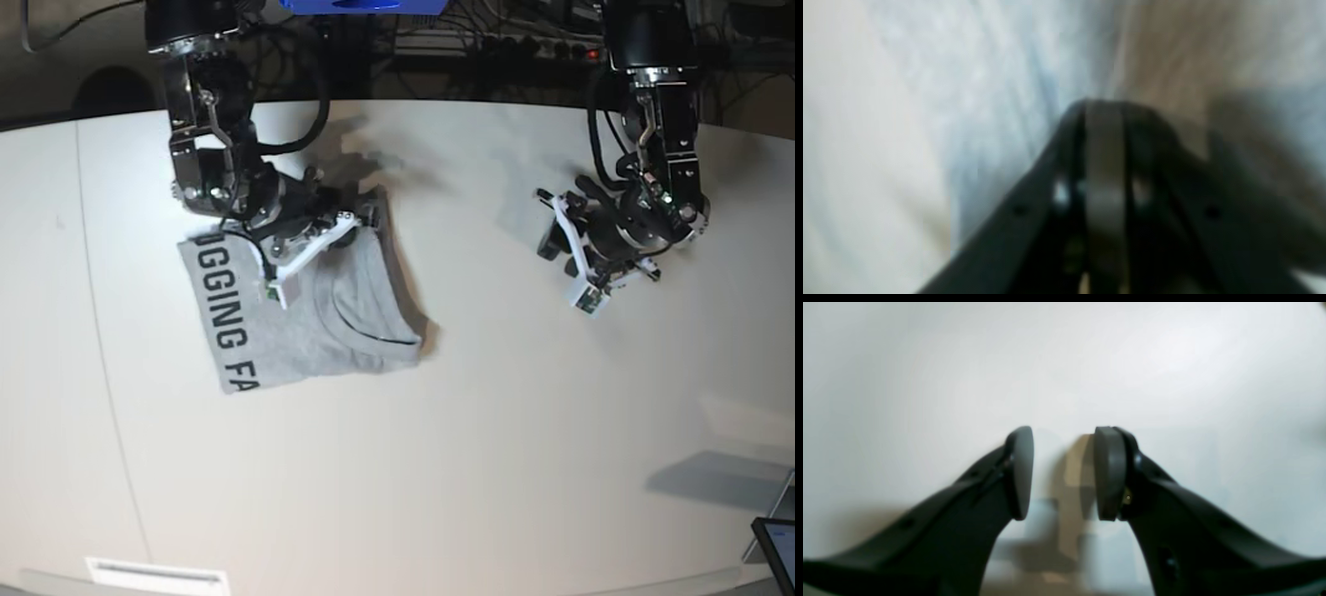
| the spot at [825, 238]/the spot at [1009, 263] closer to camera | The spot at [1009, 263]. |
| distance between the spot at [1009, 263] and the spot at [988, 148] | 88 mm. |
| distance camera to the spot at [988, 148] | 157 mm. |
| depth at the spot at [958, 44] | 154 mm. |
